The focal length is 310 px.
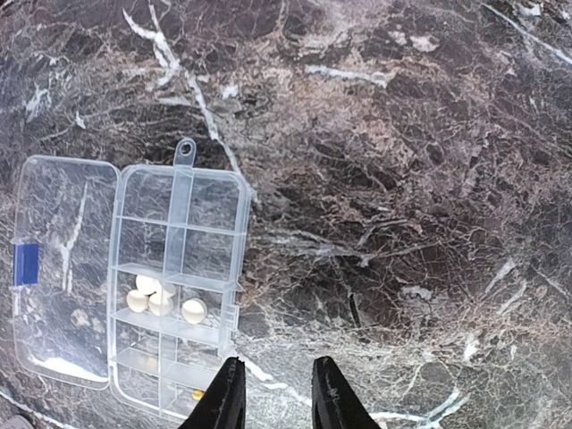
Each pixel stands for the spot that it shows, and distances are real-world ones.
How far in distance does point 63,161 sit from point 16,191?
58 millimetres

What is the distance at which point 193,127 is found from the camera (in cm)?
15.0

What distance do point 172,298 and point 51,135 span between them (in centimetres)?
14.1

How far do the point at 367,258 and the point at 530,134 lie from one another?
0.119m

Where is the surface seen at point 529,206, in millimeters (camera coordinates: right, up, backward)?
(135, 5, -126)

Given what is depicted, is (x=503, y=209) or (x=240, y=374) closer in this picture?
(x=240, y=374)

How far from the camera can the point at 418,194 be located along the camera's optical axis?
0.135 meters

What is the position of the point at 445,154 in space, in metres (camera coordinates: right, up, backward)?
(0.083, 0.030, -0.134)

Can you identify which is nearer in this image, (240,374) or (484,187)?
(240,374)

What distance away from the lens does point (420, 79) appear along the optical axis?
0.447ft

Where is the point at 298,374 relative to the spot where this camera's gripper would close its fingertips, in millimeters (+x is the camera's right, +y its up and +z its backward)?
(10, -27, -45)

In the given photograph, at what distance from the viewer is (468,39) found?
0.436ft

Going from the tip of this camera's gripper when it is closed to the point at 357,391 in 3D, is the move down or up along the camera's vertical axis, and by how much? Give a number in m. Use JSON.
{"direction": "down", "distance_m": 0.037}

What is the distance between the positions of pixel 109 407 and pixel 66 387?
4.0 centimetres

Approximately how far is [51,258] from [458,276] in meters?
0.238

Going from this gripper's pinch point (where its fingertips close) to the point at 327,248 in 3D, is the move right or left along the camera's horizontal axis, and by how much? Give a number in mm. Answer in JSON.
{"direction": "right", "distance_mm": 23}

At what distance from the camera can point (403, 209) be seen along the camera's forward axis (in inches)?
5.34

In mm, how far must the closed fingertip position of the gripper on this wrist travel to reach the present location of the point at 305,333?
48

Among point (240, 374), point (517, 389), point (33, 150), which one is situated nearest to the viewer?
point (240, 374)

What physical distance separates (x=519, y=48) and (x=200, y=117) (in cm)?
19.7

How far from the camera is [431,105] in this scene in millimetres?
135

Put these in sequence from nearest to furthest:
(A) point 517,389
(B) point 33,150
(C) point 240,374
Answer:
(C) point 240,374
(A) point 517,389
(B) point 33,150

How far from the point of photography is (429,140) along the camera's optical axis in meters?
0.135

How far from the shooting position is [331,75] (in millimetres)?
142

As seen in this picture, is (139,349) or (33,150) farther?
(33,150)

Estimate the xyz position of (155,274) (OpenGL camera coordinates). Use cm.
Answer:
(-6.0, -2.9, -14.2)

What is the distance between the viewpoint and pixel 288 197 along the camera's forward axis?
0.143 meters
